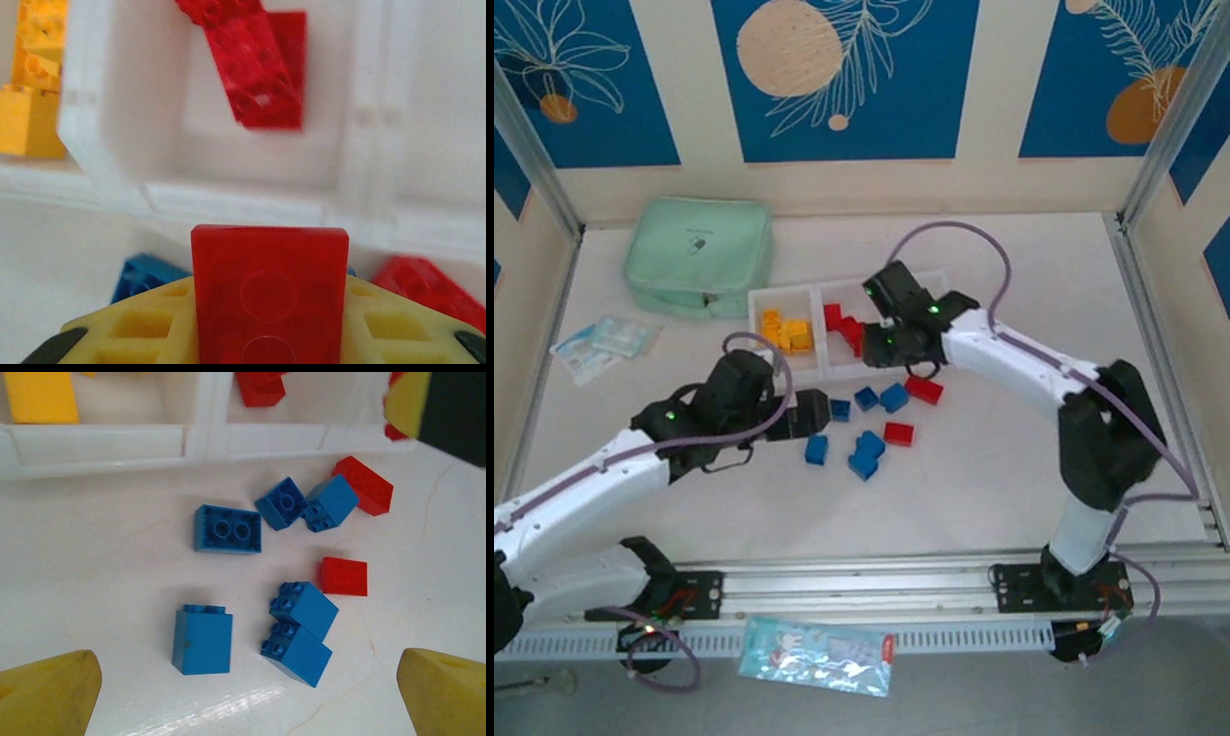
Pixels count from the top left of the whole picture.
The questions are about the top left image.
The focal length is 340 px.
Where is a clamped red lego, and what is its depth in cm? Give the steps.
Position in the image: (269, 287)
Endpoints: (195, 302), (344, 302)
Span in the image = 344 - 195 = 149 px
Physical span: about 3.0 cm
Distance from the camera = focal length * physical span / span in the image = 340 * 3.0 / 149 = 6.8 cm
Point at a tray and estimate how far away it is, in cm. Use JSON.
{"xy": [249, 199], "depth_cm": 16.3}
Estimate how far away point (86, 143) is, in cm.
14.4
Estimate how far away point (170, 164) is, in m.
0.20
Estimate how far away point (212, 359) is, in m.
0.07
